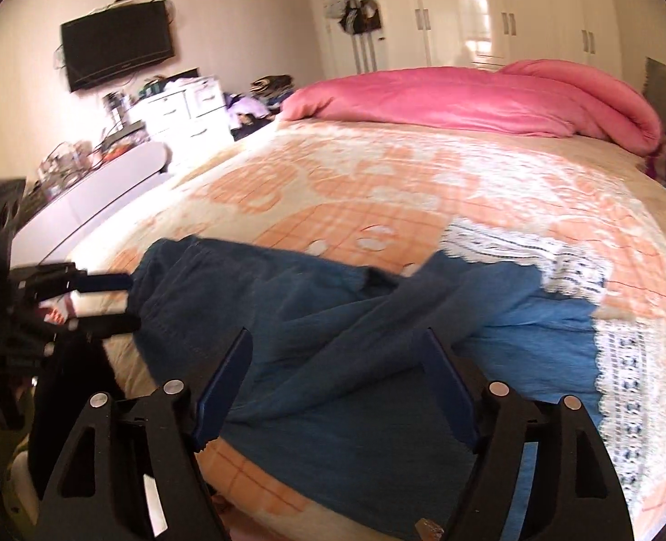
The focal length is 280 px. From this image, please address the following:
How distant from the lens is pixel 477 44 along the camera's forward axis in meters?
1.64

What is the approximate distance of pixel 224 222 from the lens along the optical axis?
41.8 centimetres

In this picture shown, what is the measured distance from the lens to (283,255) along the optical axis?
0.29 m

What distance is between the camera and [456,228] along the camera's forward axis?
0.30m

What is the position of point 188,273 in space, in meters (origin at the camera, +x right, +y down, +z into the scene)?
(-0.146, 0.004, 0.258)

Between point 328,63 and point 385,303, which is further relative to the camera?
point 328,63

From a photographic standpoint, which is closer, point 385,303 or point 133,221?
point 385,303

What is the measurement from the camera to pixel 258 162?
0.62 metres

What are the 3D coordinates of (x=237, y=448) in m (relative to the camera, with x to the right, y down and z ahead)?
(-0.068, 0.129, 0.164)

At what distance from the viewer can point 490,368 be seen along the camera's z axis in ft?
0.55

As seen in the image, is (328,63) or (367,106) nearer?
(367,106)

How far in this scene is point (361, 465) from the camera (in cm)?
14.1

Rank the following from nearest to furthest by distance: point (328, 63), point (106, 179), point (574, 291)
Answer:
point (574, 291)
point (106, 179)
point (328, 63)

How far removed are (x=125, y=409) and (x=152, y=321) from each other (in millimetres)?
203

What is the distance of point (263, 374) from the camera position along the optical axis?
0.20m

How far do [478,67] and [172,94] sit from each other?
8.143ft

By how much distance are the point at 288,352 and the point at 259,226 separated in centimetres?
23.6

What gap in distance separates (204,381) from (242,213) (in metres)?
0.39

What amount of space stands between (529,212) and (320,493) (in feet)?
1.32

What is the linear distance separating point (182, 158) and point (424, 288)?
163.1cm

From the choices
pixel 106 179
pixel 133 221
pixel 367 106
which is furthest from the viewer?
pixel 106 179

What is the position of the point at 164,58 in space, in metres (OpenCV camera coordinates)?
(-1.125, -1.396, 1.207)

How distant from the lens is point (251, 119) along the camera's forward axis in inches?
64.61
